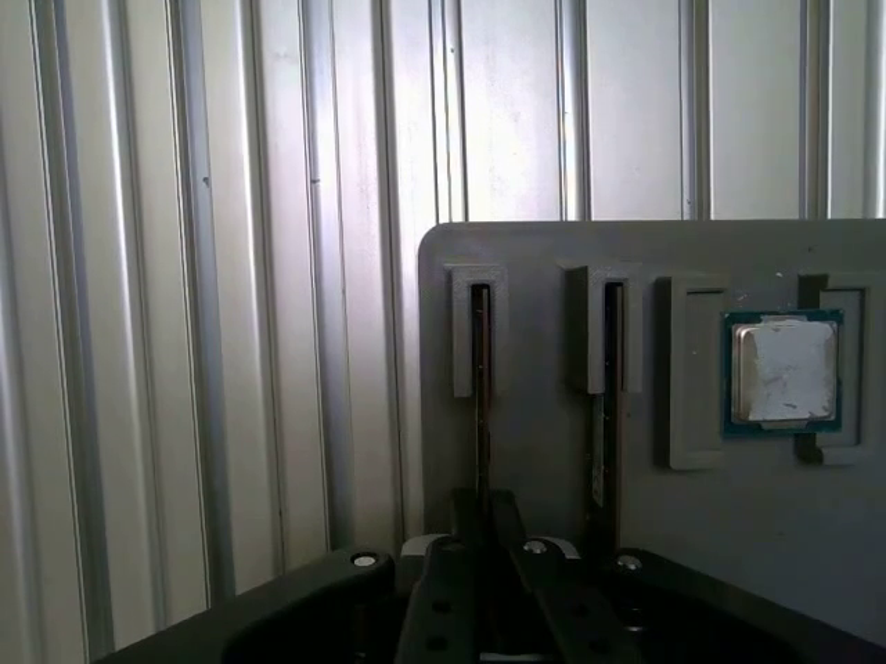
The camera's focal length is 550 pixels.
How much jaw opening does the square silver processor chip require? 32 mm.
